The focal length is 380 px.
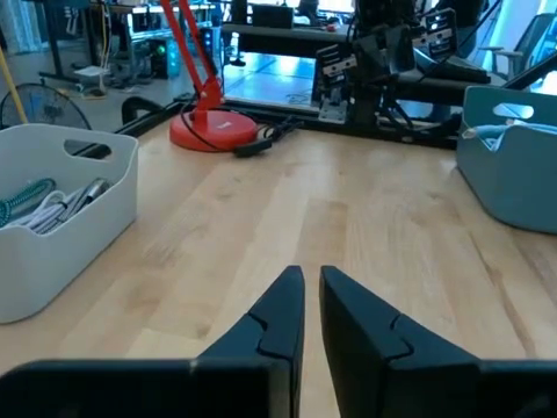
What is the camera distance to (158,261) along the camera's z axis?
34.3 centimetres

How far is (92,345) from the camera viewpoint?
25.8 cm

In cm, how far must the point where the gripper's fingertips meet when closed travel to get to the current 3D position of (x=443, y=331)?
23.6

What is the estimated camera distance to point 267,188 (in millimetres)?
492

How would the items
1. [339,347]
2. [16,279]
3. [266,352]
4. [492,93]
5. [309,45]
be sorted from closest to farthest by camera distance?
[266,352], [339,347], [16,279], [492,93], [309,45]

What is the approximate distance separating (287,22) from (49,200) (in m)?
0.85

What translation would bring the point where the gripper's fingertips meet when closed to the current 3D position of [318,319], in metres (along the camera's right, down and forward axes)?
(0.023, 0.067, 0.187)

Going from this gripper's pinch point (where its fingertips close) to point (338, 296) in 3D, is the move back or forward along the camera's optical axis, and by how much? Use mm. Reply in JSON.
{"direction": "back", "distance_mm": 26}

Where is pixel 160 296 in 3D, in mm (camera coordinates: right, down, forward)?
(-96, 71, 304)

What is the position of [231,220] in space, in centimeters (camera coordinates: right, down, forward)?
(-5.2, 1.2, 41.7)

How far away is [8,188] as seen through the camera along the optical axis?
0.38 meters

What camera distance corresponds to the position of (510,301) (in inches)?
13.17

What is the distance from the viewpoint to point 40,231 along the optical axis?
31.9 centimetres

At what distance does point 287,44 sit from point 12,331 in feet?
3.10

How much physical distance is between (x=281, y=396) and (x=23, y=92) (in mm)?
2880

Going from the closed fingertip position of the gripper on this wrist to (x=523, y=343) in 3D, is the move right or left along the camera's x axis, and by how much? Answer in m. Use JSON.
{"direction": "right", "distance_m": 0.183}

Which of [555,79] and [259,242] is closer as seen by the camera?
[259,242]

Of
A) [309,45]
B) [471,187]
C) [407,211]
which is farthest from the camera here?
[309,45]

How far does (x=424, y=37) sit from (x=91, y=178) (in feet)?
1.48

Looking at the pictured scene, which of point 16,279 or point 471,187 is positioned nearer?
point 16,279

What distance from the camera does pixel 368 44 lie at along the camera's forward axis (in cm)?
50.2

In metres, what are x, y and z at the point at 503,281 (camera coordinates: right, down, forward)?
(0.215, 0.070, 0.359)

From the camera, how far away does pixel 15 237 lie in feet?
0.77

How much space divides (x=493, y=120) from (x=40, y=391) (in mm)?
721

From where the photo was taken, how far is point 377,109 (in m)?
0.72

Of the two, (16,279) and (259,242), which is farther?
(259,242)

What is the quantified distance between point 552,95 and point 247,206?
1.751 ft
